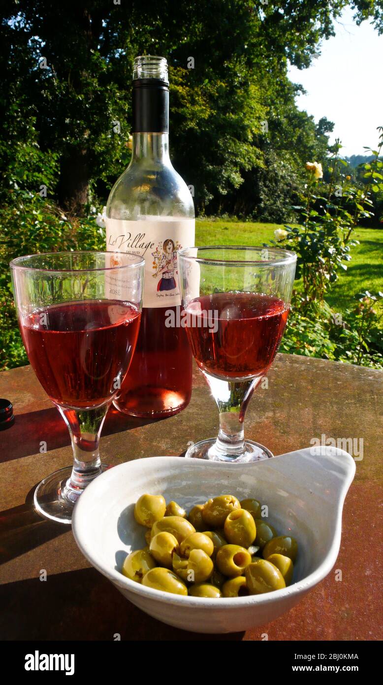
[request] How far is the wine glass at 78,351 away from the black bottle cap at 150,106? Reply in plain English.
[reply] Estimated: 20.6cm.
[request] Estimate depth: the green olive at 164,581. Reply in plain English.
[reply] Roughly 39.7cm.
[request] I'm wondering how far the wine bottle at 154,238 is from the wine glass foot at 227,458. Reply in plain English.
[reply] That's roughly 16.9cm.
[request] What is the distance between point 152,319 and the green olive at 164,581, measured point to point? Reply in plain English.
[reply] About 25.2cm, straight-line.
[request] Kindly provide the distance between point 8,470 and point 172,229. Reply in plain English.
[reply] Best guess: 21.0cm.
